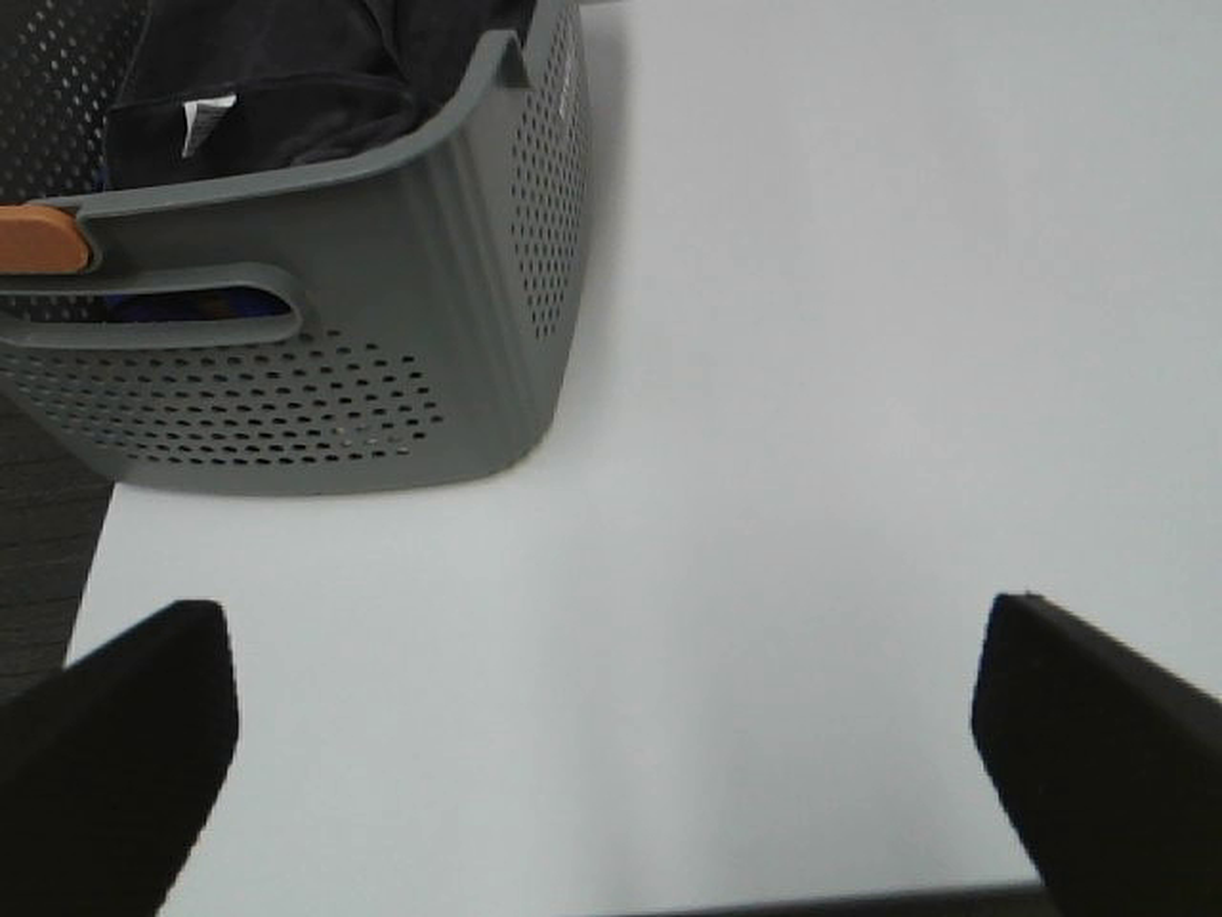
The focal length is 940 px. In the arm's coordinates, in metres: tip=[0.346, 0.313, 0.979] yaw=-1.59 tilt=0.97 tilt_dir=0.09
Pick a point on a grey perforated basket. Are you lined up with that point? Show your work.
Grey perforated basket: pixel (363, 325)
Going straight down, the gripper lands at: (697, 910)
Gap right in the image ~ -0.103 m
Gap up in the image ~ 0.171 m
Image right, in the arm's axes = (cos(yaw), sin(yaw)) = (cos(-1.59), sin(-1.59)) = (-0.019, -1.000)
Image up, in the arm's axes = (-sin(yaw), cos(yaw)) = (1.000, -0.019)
Move = gap right * image right + gap up * image up = -0.103 * (-0.019, -1.000) + 0.171 * (1.000, -0.019) = (0.173, 0.100) m
Target = tip + move = (0.346, 0.313) + (0.173, 0.100) = (0.519, 0.413) m
Distance to move = sqrt(0.173**2 + 0.100**2) = 0.200 m
Lined up (within 0.02 m)? 0.200 >= 0.02, so no
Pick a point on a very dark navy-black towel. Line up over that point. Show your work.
Very dark navy-black towel: pixel (316, 69)
Going straight down, the gripper lands at: (697, 910)
Gap right in the image ~ -0.171 m
Gap up in the image ~ 0.374 m
Image right, in the arm's axes = (cos(yaw), sin(yaw)) = (cos(-1.59), sin(-1.59)) = (-0.019, -1.000)
Image up, in the arm's axes = (-sin(yaw), cos(yaw)) = (1.000, -0.019)
Move = gap right * image right + gap up * image up = -0.171 * (-0.019, -1.000) + 0.374 * (1.000, -0.019) = (0.377, 0.164) m
Target = tip + move = (0.346, 0.313) + (0.377, 0.164) = (0.723, 0.477) m
Distance to move = sqrt(0.377**2 + 0.164**2) = 0.411 m
Lined up before the move (within 0.02 m)? 0.411 >= 0.02, so no
